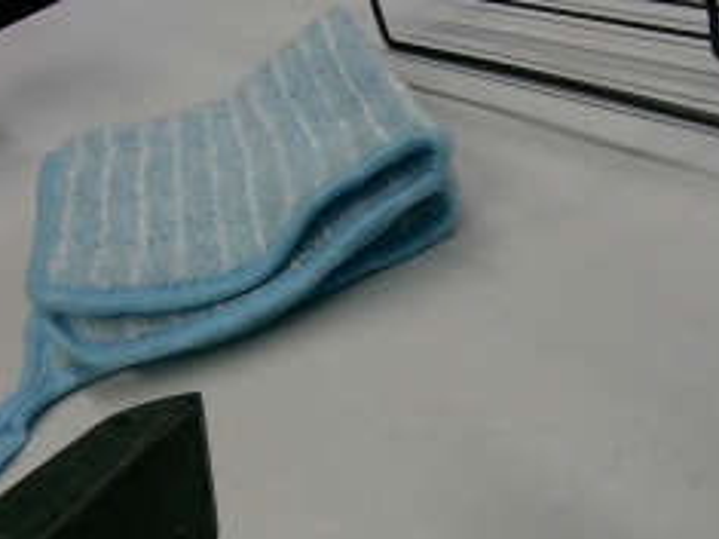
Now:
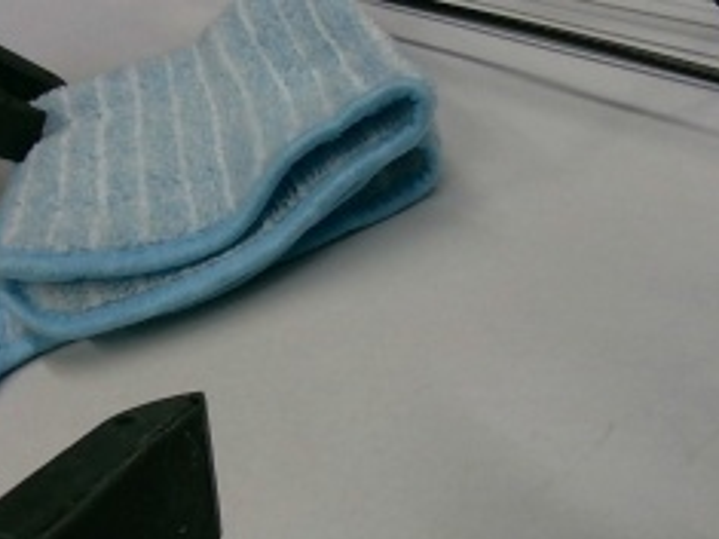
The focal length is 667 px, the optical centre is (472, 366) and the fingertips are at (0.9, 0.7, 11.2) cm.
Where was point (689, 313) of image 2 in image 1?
[695, 348]
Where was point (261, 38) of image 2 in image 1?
[293, 91]
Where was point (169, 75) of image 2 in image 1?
[207, 124]
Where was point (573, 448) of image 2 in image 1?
[583, 475]
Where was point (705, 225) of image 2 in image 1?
[709, 263]
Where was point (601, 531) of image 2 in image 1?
out of view
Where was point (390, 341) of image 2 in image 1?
[409, 374]
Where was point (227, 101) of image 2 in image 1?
[260, 149]
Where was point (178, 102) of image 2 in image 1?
[215, 149]
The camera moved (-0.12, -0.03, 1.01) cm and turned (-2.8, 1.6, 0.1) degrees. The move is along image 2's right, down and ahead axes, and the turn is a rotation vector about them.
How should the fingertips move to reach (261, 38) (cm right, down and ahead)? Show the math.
Same point in image 1: (293, 91)
Lens distortion: small
With the camera's turn undone = (293, 91) rotated by (2.8, -1.6, -0.1) degrees = (268, 50)
Disparity in y = 50 − 38 = 12 px
Pixels from centre = 50 − 366 = -316 px
Depth = (focal length × move down − pixels from centre × move ahead) / disparity = (667 × (-0.03) − (-316) × 1.01) / 12 = (-20.01 − (-319.16)) / 12 = 299.15 / 12 = 24.9 cm
Right of the camera ≈ -8.0 cm
Down from the camera ≈ -12.4 cm
Offset = (right, down, depth) − fingertips = (-8.0, -12.4, 24.9) − (0.9, 0.7, 11.2) = (-8.9, -13.1, 13.7) cm
Between the fingers? no
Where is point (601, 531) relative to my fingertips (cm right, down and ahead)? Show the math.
Same point in image 1: out of view, so can't triangulate
Depth by eye ≈ 13.9 cm
Right of the camera = (x − centre x) × depth / focal length = (601 − 472) × 13.9 / 667 = 2.7 cm
Down from the camera = (y − centre y) × depth / focal length = (531 − 366) × 13.9 / 667 = 3.4 cm
Offset = (right, down, depth) − fingertips = (2.7, 3.4, 13.9) − (0.9, 0.7, 11.2) = (1.8, 2.7, 2.7) cm
Between the fingers? no
